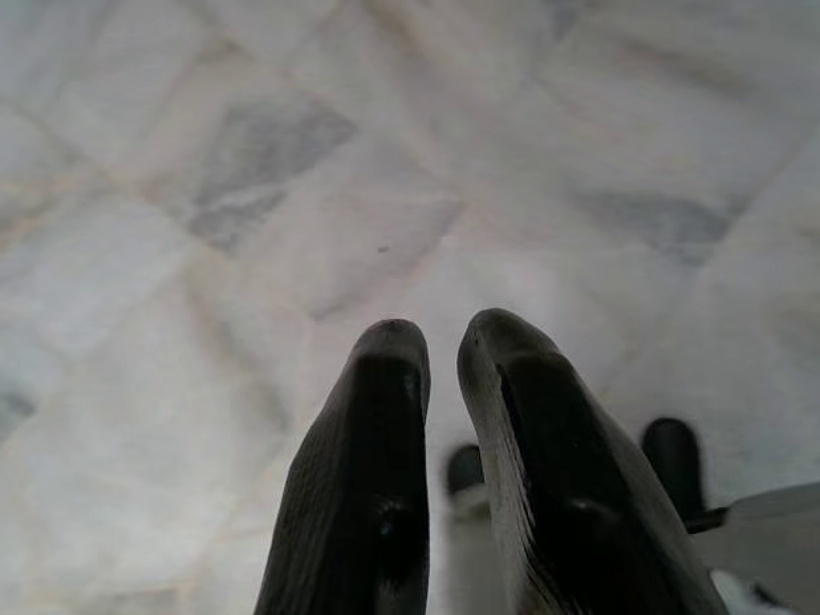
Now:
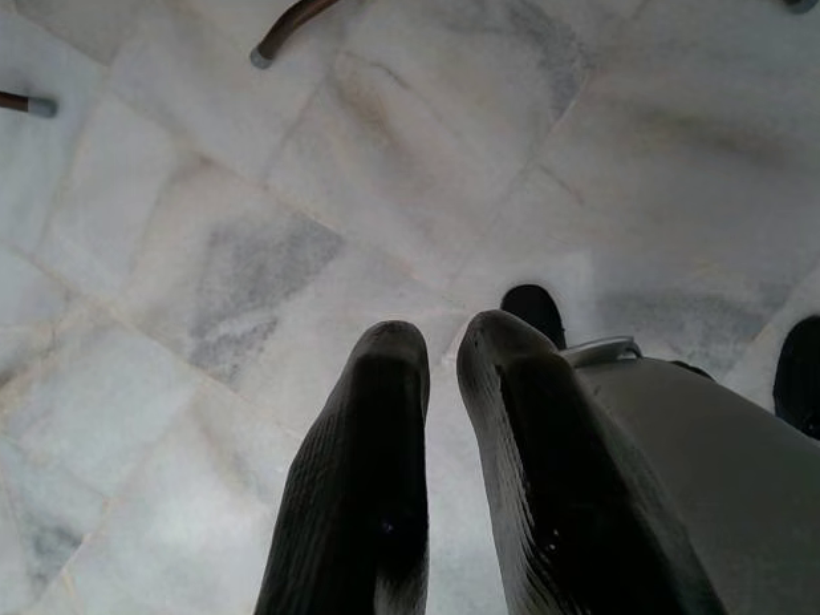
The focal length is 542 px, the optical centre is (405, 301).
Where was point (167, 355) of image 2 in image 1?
[165, 221]
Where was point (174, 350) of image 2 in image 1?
[173, 216]
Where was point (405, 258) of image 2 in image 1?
[412, 147]
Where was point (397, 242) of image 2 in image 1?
[406, 132]
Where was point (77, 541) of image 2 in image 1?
[30, 409]
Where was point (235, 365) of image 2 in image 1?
[234, 235]
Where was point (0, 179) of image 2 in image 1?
[17, 46]
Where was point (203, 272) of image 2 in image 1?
[215, 146]
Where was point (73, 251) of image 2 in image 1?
[83, 118]
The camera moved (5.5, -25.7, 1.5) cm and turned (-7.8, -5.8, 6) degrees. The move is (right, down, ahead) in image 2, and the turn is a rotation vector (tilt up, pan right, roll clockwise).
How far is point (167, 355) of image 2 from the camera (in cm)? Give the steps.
In image 1: (165, 221)
Lens distortion: small
With the camera's turn undone = (165, 221) rotated by (7.8, 5.8, -6) degrees = (212, 171)
Shift in y = 171 - 355 = -184 px
Pixels from centre = 171 - 301 = -130 px
Depth = (focal length × move down - pixels from centre × move ahead) / shift = (542 × (-25.7) - (-130) × 1.5) / (-184) = (-13929.4 - (-195)) / (-184) = -13734.4 / (-184) = 74.6 cm
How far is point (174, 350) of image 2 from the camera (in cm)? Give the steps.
In image 1: (173, 216)
Lens distortion: small
With the camera's turn undone = (173, 216) rotated by (7.8, 5.8, -6) degrees = (219, 165)
Shift in y = 165 - 350 = -185 px
Pixels from centre = 165 - 301 = -136 px
Depth = (focal length × move down - pixels from centre × move ahead) / shift = (542 × (-25.7) - (-136) × 1.5) / (-185) = (-13929.4 - (-204)) / (-185) = -13725.4 / (-185) = 74.2 cm
